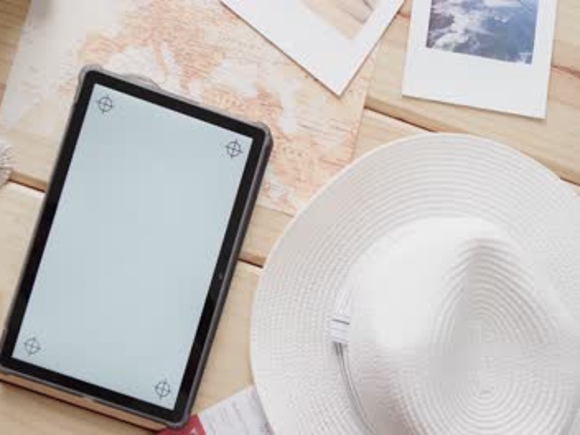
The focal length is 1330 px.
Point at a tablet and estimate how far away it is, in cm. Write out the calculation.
Pixel: (135, 249)
Edge pixels: (89, 401), (178, 98)
Apparent size = √((178 - 89)² + (401 - 98)²) = 316 px
Real size ≈ 24.4 cm
Distance from the camera = focal length · real size / apparent size = 1330 · 24.4 / 316 = 102.7 cm
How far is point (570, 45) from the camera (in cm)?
109.8
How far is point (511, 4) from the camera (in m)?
1.092
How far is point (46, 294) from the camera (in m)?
1.022
